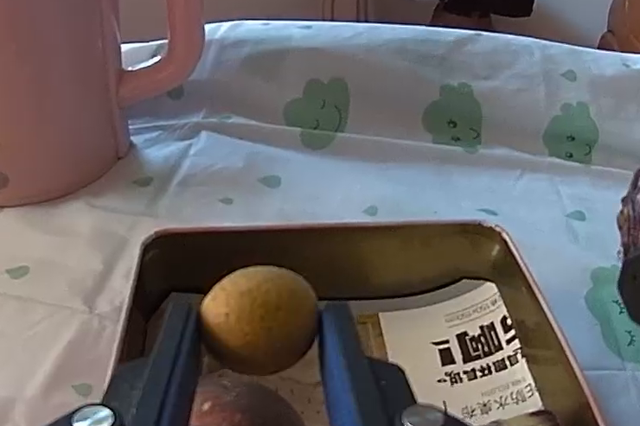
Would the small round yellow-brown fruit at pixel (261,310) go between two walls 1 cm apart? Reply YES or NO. NO
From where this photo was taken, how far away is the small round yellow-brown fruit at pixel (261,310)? 11.0 cm
